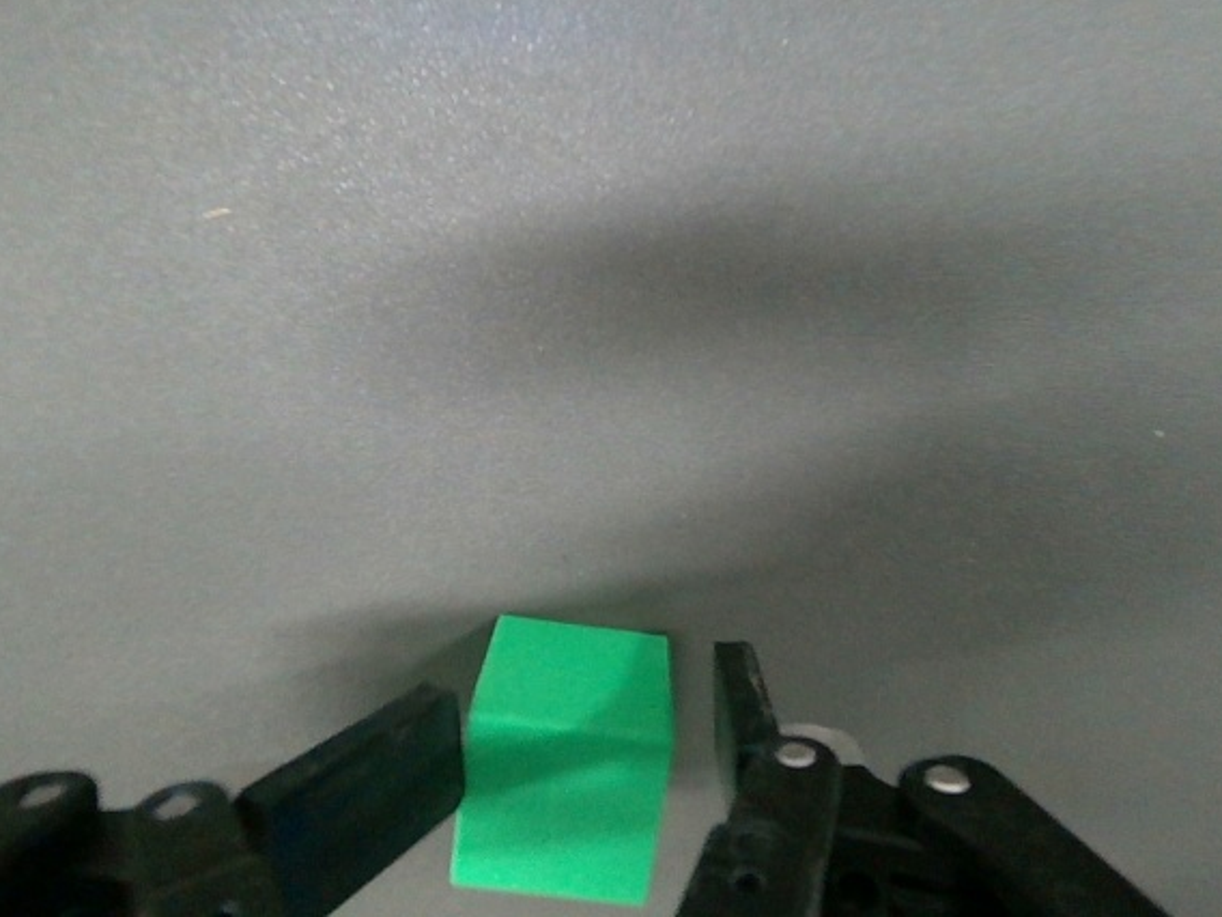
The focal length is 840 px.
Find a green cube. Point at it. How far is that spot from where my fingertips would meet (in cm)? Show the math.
Where the fingertips would meet: pixel (586, 725), depth ≈ 16.4 cm
Green cube: pixel (569, 776), depth ≈ 13.8 cm
Forward = object depth - fingertip depth = 13.8 - 16.4 = -2.6 cm
Right of the fingertips ≈ -0.1 cm
Down from the fingertips ≈ -0.2 cm
Straight-line distance = sqrt(forward^2 + right^2 + down^2) = sqrt((-2.6)^2 + (-0.1)^2 + (-0.2)^2) = 2.6 cm
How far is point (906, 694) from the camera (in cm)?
16.9
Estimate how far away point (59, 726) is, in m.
0.169
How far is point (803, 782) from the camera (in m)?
0.110
